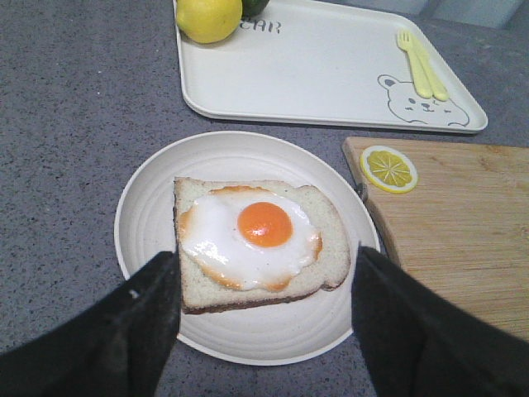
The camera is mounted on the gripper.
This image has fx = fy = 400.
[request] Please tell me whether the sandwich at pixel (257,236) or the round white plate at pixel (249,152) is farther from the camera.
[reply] round white plate
